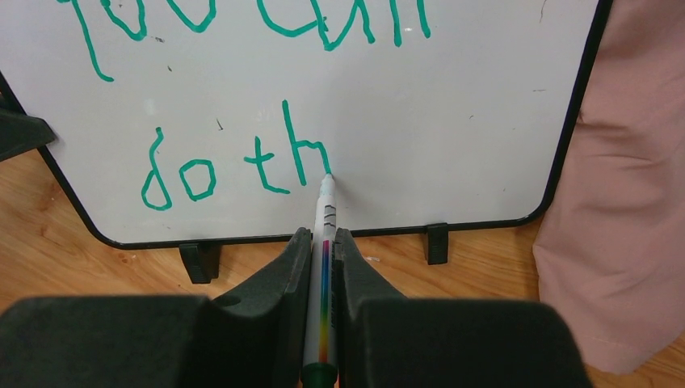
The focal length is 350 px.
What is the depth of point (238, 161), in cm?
20.1
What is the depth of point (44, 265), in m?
0.258
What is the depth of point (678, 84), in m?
0.179
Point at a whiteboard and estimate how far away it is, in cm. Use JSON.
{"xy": [208, 100], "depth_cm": 18.2}
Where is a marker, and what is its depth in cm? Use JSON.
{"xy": [320, 360], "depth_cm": 8.4}
